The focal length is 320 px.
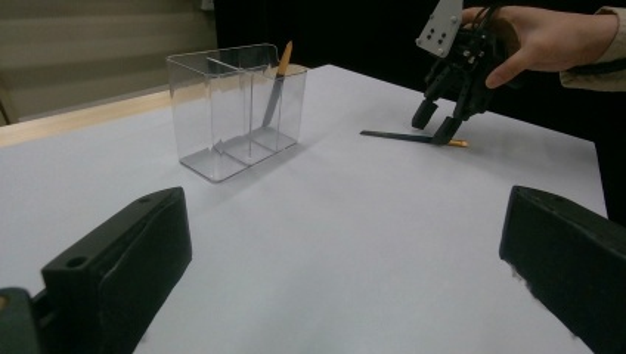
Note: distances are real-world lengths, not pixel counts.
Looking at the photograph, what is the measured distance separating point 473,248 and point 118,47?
5.167 ft

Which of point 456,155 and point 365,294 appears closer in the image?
point 365,294

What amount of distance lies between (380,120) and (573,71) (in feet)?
0.759

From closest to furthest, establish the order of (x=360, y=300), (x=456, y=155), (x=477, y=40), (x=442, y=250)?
(x=360, y=300) → (x=442, y=250) → (x=477, y=40) → (x=456, y=155)

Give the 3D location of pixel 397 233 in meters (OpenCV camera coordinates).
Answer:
(0.071, 0.048, 0.269)

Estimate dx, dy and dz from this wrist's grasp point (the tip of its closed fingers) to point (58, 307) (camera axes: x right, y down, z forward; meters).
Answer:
(-0.054, 0.015, -0.058)

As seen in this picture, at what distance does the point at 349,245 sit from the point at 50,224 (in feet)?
0.719

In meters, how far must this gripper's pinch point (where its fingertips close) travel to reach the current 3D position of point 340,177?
0.217

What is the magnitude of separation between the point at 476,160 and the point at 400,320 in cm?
27.4

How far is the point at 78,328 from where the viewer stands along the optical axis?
0.056 meters

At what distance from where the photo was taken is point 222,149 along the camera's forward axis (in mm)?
282

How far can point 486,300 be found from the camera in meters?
0.222

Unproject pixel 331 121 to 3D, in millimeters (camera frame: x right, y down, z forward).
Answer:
(25, -77, 447)

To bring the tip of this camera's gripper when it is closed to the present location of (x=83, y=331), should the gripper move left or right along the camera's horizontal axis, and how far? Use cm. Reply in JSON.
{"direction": "left", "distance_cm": 5.1}

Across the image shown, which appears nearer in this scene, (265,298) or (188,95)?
(265,298)

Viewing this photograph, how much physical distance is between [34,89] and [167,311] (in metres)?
1.418

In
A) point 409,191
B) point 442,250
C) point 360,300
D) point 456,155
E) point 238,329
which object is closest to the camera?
point 238,329

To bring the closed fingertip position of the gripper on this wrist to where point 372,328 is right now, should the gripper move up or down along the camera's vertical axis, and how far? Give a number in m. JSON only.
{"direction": "down", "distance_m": 0.084}

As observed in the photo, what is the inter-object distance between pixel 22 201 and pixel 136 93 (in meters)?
1.445

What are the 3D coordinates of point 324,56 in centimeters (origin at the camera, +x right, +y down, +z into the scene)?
(3.7, -41.4, 110.1)

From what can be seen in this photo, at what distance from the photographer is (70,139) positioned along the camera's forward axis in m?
0.326

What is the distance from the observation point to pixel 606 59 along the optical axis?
1.108 ft

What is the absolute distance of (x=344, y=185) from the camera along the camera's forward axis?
0.319 metres

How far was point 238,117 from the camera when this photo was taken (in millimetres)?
281

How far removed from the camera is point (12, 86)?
111.7cm

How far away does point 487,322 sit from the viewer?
207 mm

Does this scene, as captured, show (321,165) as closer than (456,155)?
Yes
